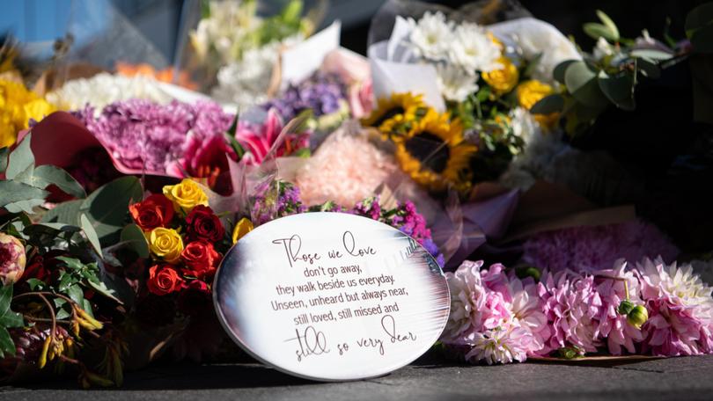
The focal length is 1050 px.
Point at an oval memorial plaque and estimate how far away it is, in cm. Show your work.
Position in the image: (331, 295)
Endpoints: (213, 287), (449, 306)
Size in the image = √((449 − 213)² + (306 − 287)²) = 237 px
Real size ≈ 21.5 cm
Depth = focal length × real size / size in the image = 1050 × 21.5 / 237 = 95.3 cm
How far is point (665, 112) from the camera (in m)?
1.211
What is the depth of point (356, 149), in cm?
116.3
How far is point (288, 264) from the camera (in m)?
0.953
